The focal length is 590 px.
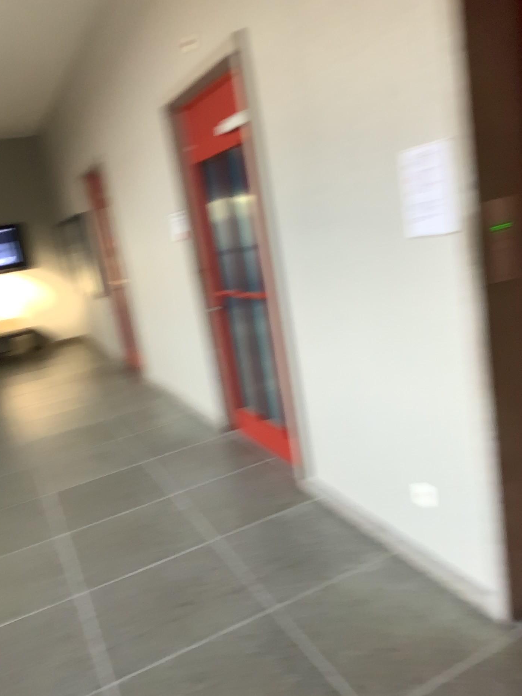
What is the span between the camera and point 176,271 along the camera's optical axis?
16.2ft

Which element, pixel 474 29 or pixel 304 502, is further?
pixel 304 502

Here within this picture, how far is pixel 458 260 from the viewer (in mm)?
1983

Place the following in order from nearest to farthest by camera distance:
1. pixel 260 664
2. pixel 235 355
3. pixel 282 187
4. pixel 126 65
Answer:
pixel 260 664, pixel 282 187, pixel 235 355, pixel 126 65

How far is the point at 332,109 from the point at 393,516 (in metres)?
1.82

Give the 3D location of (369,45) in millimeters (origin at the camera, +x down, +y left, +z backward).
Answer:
(-1099, -393, -2142)

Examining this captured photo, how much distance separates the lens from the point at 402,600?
2.34m

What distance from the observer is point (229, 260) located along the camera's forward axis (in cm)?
416

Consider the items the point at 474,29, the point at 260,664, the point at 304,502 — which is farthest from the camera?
the point at 304,502

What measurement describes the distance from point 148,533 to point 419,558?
4.73 ft

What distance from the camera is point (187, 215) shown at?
438cm

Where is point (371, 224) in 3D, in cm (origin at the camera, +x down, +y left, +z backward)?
(-50, -45, -237)

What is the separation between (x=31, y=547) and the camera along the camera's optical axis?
10.7 ft

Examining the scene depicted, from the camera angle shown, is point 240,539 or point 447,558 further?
point 240,539

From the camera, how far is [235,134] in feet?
11.5

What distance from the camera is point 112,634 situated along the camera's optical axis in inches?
95.8

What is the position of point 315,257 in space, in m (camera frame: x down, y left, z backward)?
(-0.43, -0.26, -2.83)

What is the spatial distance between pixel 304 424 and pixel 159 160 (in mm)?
2514

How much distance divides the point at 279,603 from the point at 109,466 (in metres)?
2.15

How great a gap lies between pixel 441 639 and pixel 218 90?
3.06m

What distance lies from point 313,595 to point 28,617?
1.28 m

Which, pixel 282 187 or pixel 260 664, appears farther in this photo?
pixel 282 187

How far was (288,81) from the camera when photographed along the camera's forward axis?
2689mm
